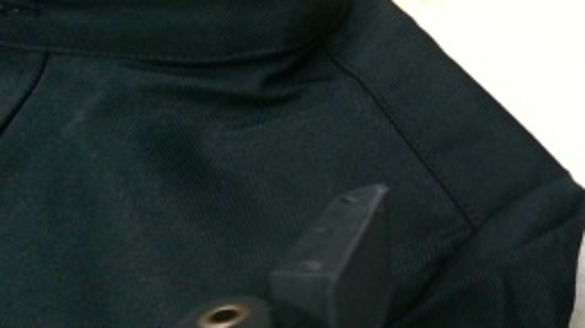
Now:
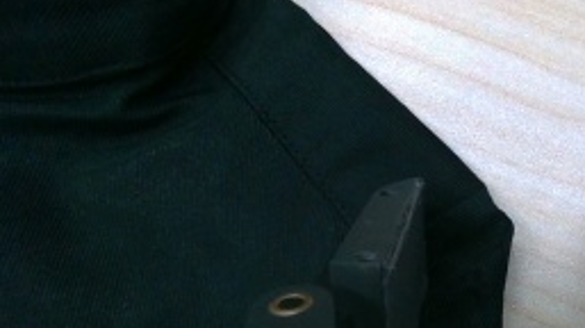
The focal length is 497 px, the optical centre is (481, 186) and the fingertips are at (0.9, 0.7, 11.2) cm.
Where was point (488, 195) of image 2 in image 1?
[571, 179]
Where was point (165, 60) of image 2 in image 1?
[297, 49]
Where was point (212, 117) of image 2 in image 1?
[333, 100]
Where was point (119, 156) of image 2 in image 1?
[255, 125]
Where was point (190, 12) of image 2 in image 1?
[321, 11]
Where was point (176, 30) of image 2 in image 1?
[309, 25]
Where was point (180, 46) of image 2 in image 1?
[310, 39]
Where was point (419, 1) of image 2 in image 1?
[516, 17]
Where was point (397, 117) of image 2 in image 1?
[491, 110]
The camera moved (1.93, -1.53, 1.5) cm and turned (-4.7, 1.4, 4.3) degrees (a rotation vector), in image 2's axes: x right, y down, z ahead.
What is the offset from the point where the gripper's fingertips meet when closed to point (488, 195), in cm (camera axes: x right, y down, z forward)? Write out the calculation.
Same point in image 1: (571, 179)
Lens distortion: small
With the camera's turn undone = (571, 179) rotated by (4.7, -1.4, -4.3) degrees = (557, 132)
Parallax in x = 557 − 488 = 69 px
Pixels from centre = 557 − 481 = 76 px
Depth = (focal length × move right − pixels from centre × move ahead) / parallax = (497 × 1.93 − 76 × 1.5) / 69 = (959.21 − 114) / 69 = 845.21 / 69 = 12.2 cm
Right of the camera = (x − centre x) × depth / focal length = (488 − 481) × 12.2 / 497 = 0.2 cm
Down from the camera = (y − centre y) × depth / focal length = (195 − 186) × 12.2 / 497 = 0.2 cm
From the fingertips = (right, down, depth) − fingertips = (0.2, 0.2, 12.2) − (0.9, 0.7, 11.2) = (-0.7, -0.5, 1.0) cm
If I closed now, would that point be between the fingertips? maybe
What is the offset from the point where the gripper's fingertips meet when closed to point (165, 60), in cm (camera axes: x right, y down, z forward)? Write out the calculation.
Same point in image 1: (297, 49)
Lens distortion: small
With the camera's turn undone = (297, 49) rotated by (4.7, -1.4, -4.3) degrees = (266, 18)
Parallax in x = 266 − 165 = 101 px
Pixels from centre = 266 − 481 = -215 px
Depth = (focal length × move right − pixels from centre × move ahead) / parallax = (497 × 1.93 − (-215) × 1.5) / 101 = (959.21 − (-322.5)) / 101 = 1281.71 / 101 = 12.7 cm
Right of the camera = (x − centre x) × depth / focal length = (165 − 481) × 12.7 / 497 = -8.1 cm
Down from the camera = (y − centre y) × depth / focal length = (60 − 186) × 12.7 / 497 = -3.2 cm
From the fingertips = (right, down, depth) − fingertips = (-8.1, -3.2, 12.7) − (0.9, 0.7, 11.2) = (-9.0, -3.9, 1.5) cm
If I closed now, would that point be between the fingertips? no
